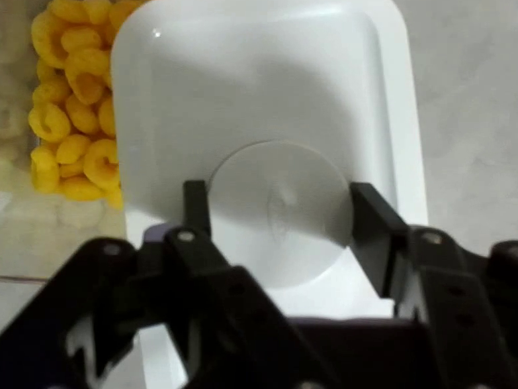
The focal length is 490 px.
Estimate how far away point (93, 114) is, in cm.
33.8
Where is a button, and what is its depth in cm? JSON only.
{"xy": [281, 218], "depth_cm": 16.5}
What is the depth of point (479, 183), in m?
0.413
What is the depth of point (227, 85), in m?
0.175
